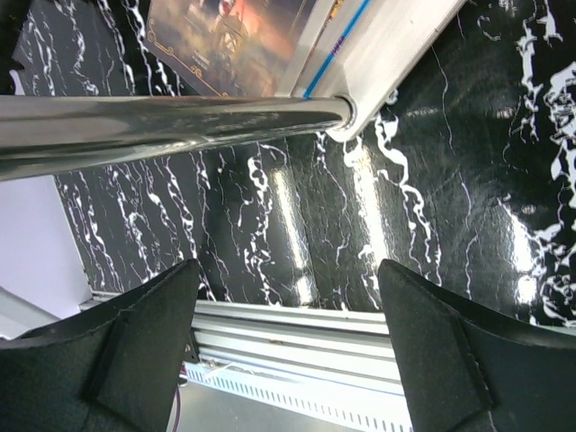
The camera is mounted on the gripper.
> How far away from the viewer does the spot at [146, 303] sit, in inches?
3.8 in.
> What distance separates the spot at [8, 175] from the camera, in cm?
10.7 cm.
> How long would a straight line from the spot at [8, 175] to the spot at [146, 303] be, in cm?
6.1 cm.
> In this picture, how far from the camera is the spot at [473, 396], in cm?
7.1 cm.
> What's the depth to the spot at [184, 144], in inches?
6.2 in.
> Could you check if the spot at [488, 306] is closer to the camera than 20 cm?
No.
